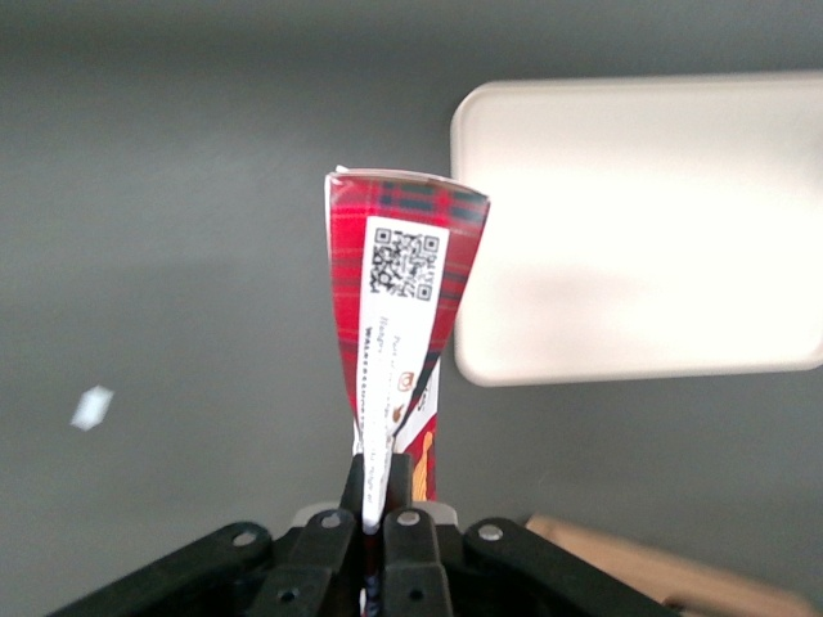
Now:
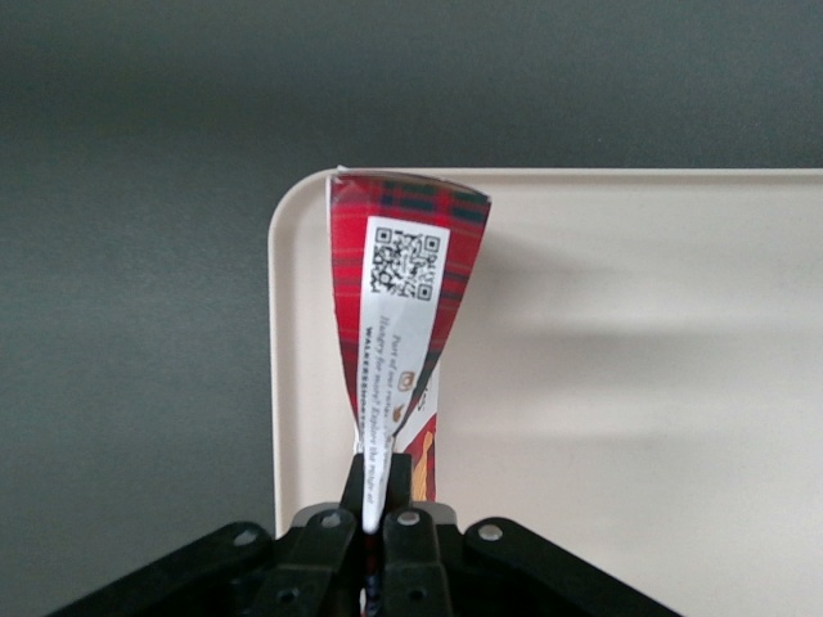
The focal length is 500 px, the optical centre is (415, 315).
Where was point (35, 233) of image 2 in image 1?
[319, 123]
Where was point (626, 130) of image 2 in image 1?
[654, 51]
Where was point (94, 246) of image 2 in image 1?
[352, 129]
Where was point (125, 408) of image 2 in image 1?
hidden
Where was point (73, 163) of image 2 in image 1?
[339, 80]
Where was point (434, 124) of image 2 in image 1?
[544, 50]
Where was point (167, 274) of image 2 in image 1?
[394, 145]
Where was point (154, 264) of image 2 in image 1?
[386, 139]
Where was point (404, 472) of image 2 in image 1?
on the gripper
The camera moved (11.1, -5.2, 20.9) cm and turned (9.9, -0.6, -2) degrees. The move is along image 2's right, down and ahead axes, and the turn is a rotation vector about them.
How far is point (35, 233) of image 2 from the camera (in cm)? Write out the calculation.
In image 1: (319, 123)
Lens distortion: small
With the camera's turn undone = (319, 123) rotated by (-9.9, 0.6, 2) degrees = (334, 214)
Disparity in x = 334 - 35 = 299 px
Pixels from centre = 334 - 415 = -81 px
Depth = (focal length * move right - pixels from centre * move ahead) / disparity = (500 * 11.1 - (-81) * 20.9) / 299 = (5550 - (-1692.9)) / 299 = 7242.9 / 299 = 24.2 cm
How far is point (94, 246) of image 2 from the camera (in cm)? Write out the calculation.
In image 1: (352, 129)
Lens distortion: small
With the camera's turn undone = (352, 129) rotated by (-9.9, 0.6, 2) degrees = (365, 221)
Disparity in x = 365 - 94 = 271 px
Pixels from centre = 365 - 415 = -50 px
Depth = (focal length * move right - pixels from centre * move ahead) / disparity = (500 * 11.1 - (-50) * 20.9) / 271 = (5550 - (-1045)) / 271 = 6595 / 271 = 24.3 cm
